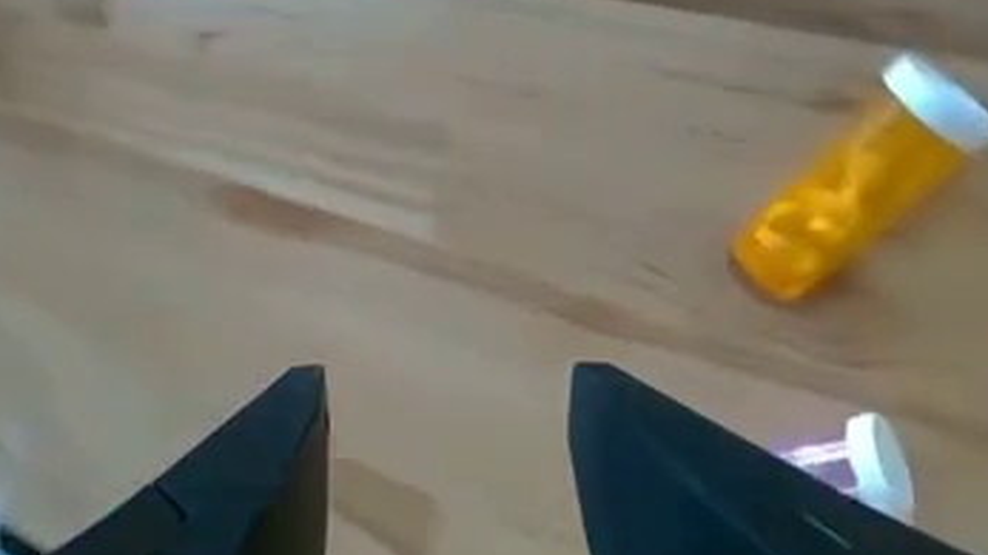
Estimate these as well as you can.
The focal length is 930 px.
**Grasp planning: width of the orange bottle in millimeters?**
26 mm

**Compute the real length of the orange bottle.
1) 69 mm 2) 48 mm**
1

